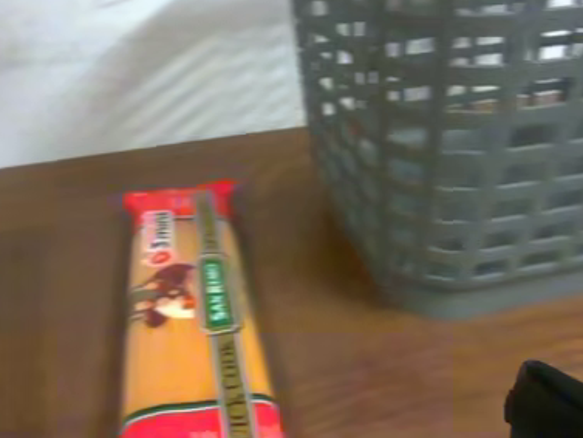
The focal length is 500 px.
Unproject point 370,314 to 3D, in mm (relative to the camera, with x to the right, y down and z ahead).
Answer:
(54, 67, 357)

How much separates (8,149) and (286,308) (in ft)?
1.369

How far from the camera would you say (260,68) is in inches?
23.37

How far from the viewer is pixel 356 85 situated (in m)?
0.296

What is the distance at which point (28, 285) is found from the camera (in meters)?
0.395

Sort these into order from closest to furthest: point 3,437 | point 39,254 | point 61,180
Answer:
point 3,437 → point 39,254 → point 61,180

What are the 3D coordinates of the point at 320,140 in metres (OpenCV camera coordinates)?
(0.024, -0.066, 0.422)

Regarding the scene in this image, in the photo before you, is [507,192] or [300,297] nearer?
[507,192]

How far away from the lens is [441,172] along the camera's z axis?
274 millimetres

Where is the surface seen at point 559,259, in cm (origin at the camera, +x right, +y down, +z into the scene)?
(16.9, 2.6, 33.1)

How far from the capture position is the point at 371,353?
1.079 ft

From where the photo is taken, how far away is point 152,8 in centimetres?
53.0

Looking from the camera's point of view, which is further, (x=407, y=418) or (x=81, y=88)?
(x=81, y=88)

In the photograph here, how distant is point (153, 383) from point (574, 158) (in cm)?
26.0

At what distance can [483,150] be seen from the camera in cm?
26.1

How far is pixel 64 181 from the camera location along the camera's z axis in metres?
0.545

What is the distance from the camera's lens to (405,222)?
1.005 feet

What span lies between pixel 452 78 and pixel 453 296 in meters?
0.161

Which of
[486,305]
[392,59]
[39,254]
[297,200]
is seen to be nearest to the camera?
[392,59]

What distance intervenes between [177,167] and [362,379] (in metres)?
0.340

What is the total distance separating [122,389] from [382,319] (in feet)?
0.582

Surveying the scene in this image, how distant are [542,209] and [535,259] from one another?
0.046 meters
